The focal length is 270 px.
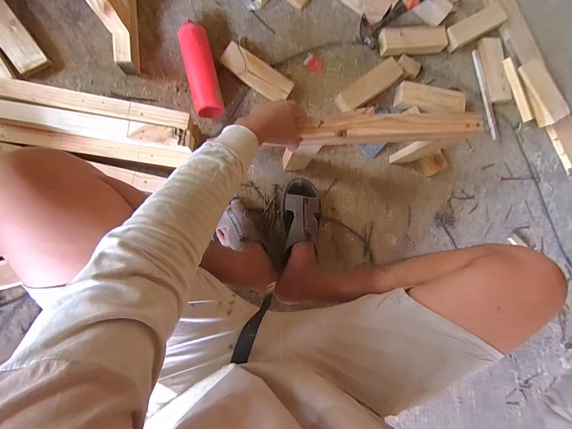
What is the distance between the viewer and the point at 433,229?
0.789 meters

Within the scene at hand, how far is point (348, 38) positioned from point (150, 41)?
53.9 cm

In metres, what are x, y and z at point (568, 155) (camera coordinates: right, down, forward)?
(0.898, -0.188, 0.865)

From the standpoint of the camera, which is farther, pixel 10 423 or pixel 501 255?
pixel 501 255

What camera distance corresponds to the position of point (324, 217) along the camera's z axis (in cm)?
74.8

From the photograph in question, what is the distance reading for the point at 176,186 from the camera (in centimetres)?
30.1

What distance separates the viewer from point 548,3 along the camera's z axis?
36.40 inches

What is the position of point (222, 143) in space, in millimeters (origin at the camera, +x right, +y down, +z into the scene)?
(-85, -95, 363)

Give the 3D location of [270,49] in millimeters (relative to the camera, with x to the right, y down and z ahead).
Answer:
(-43, -449, 740)

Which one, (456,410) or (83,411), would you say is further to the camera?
(456,410)

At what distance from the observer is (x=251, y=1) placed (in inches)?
29.08

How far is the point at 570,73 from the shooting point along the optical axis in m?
0.926

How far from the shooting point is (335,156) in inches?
29.75

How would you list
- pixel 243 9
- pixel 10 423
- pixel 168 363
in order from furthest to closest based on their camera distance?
pixel 243 9 > pixel 168 363 > pixel 10 423

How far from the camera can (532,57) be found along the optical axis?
2.753 feet

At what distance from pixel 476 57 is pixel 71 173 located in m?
1.082

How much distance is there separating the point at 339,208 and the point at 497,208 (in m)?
0.508

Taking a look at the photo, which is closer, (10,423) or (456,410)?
(10,423)

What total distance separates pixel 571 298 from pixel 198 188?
1.185m

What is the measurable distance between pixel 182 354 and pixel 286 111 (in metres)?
0.389

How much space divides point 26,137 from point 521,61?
1352 millimetres

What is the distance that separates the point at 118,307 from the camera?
212 millimetres

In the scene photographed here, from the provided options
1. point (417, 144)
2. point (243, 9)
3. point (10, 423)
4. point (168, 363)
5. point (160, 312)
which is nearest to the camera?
point (10, 423)
